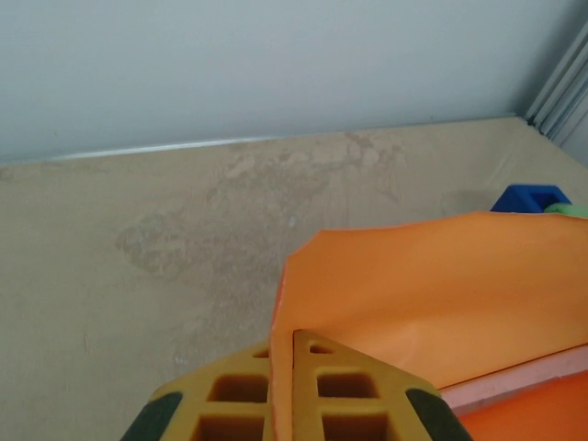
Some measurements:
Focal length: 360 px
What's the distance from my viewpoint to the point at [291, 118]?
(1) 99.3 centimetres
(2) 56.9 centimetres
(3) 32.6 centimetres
(2)
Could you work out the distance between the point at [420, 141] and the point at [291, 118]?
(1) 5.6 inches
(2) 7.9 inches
(2)
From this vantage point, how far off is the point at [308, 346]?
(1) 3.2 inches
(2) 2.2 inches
(1)
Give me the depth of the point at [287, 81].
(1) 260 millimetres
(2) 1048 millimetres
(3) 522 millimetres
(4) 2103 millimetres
(3)
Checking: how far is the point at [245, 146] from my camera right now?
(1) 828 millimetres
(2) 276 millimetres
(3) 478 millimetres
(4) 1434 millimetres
(3)
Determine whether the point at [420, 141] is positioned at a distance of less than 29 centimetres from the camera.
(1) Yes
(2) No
(2)
